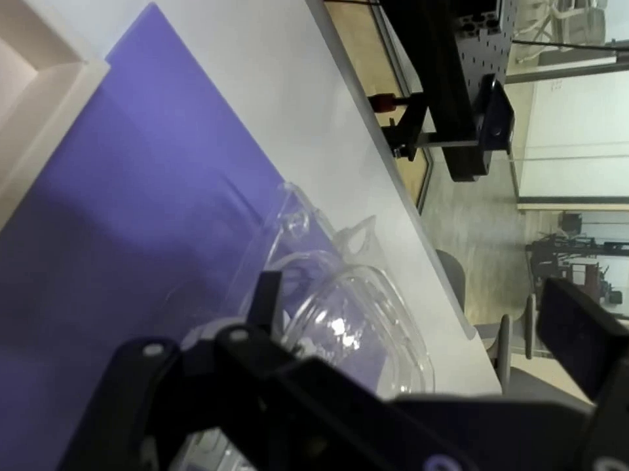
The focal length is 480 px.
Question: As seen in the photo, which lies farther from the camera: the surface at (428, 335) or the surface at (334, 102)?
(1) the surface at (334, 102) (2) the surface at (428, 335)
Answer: 2

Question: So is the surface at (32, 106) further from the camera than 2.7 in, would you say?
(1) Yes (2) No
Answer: 1

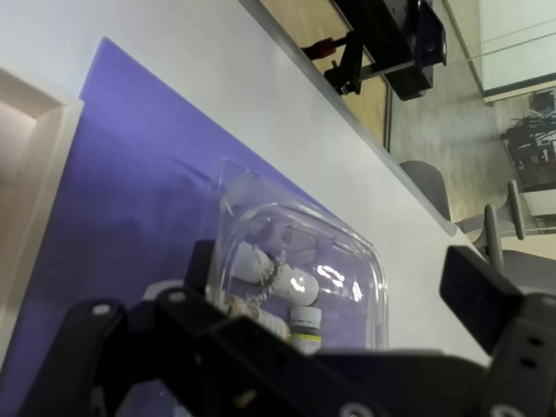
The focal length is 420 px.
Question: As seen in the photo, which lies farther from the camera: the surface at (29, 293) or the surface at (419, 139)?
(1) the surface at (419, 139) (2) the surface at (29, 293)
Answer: 1

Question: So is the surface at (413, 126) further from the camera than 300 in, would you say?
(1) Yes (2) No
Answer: 2

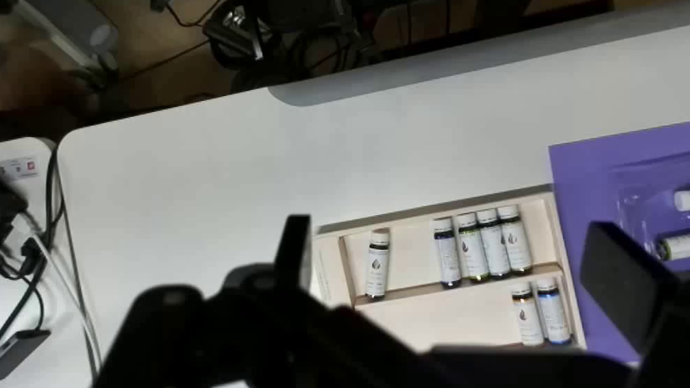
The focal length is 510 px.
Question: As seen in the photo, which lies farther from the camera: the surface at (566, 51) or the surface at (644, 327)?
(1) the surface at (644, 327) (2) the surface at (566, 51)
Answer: 2

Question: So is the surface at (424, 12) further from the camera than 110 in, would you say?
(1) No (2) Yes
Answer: 1

